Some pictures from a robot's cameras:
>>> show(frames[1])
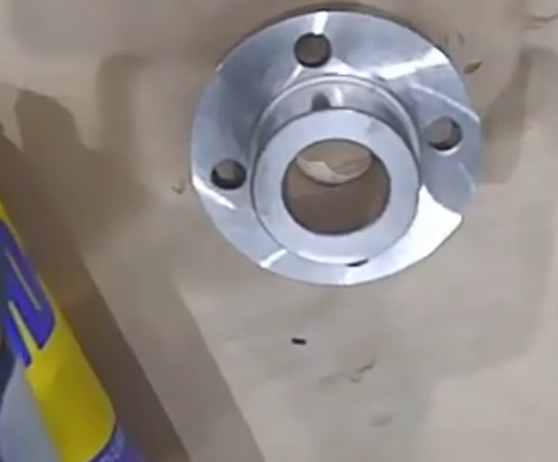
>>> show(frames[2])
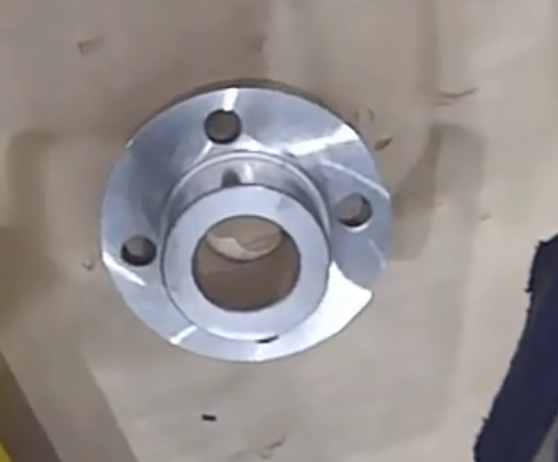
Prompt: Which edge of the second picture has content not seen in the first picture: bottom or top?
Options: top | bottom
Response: top

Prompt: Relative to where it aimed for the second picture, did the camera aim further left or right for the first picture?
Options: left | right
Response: left

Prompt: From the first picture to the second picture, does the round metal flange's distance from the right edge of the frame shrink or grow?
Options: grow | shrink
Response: grow

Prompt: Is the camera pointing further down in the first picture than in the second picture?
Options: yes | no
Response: yes

